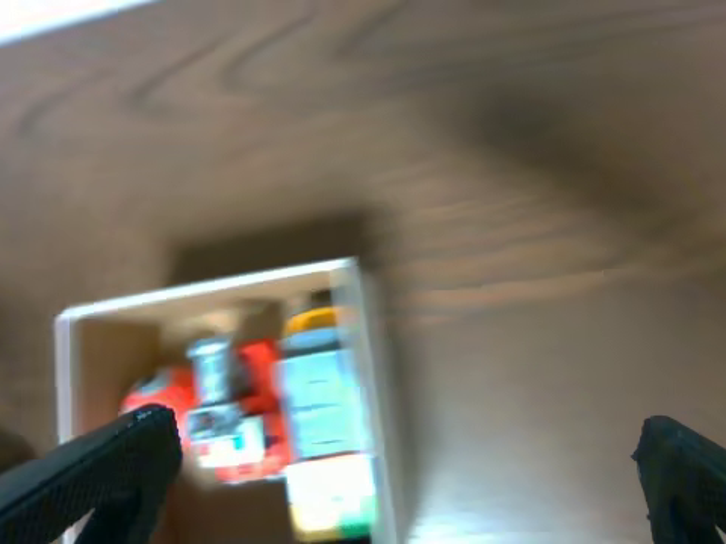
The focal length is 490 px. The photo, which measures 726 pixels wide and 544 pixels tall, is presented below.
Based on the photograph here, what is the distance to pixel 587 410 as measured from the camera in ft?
1.101

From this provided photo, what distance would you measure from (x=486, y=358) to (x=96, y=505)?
0.309 m

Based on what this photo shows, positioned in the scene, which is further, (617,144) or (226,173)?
(226,173)

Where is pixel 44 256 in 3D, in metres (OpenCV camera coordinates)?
(-0.275, -0.014, 0.449)

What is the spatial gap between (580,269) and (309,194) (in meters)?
0.220

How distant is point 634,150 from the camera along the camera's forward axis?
356mm

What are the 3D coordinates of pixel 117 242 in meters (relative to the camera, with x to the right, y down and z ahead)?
(-0.208, -0.025, 0.436)

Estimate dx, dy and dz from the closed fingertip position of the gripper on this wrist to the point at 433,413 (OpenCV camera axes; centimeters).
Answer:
(4.5, 7.0, 26.4)

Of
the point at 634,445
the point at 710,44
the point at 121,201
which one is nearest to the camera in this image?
the point at 634,445

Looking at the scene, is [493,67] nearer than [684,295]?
No

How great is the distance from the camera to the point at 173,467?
0.101 metres

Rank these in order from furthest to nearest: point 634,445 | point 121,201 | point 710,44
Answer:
point 121,201, point 710,44, point 634,445

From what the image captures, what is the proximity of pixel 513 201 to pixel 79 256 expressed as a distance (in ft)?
1.208

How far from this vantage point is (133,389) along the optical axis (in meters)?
0.355

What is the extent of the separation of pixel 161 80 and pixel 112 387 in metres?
0.272

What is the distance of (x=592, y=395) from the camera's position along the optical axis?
0.337 m

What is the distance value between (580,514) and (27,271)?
0.488 m

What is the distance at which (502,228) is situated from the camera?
14.49 inches

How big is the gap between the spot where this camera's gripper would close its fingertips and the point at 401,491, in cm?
27.5

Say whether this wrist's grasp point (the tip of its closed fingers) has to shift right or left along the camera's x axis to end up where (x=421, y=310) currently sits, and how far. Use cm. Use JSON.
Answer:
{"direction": "right", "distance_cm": 3.7}

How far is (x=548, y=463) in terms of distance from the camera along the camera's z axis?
33.6cm

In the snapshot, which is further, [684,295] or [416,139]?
[416,139]

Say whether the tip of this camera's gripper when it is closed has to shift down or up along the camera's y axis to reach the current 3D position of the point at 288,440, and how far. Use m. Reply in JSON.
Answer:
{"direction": "down", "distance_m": 0.072}

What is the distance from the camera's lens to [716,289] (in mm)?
329

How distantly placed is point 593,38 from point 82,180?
0.451 meters

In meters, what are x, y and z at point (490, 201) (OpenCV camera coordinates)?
(0.100, -0.055, 0.373)

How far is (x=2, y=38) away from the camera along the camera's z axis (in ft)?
1.626
